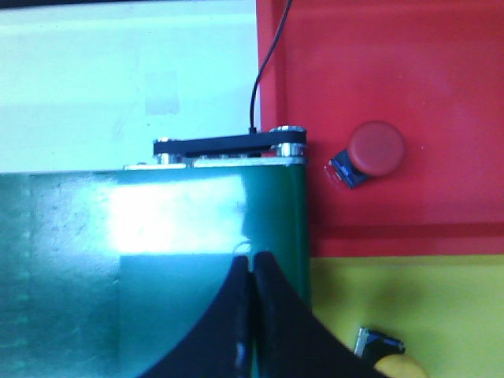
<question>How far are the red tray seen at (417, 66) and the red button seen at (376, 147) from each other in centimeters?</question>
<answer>approx. 13 centimetres</answer>
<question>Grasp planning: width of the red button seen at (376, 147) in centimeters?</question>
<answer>approx. 4 centimetres</answer>
